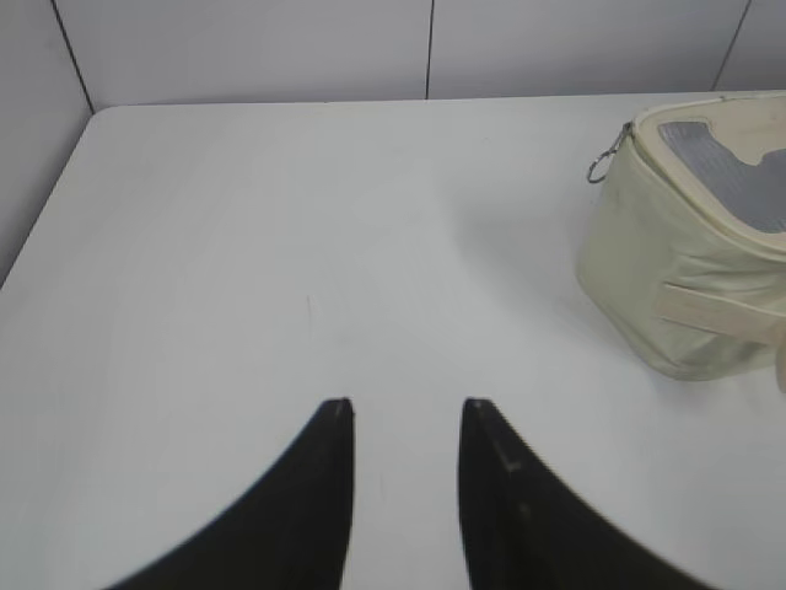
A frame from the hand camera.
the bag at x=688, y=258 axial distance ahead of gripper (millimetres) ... 229
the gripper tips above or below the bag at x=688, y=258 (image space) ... below
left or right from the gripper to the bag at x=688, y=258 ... right
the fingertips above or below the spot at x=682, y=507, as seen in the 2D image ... above
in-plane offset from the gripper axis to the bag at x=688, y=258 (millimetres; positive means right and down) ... [163, 38]
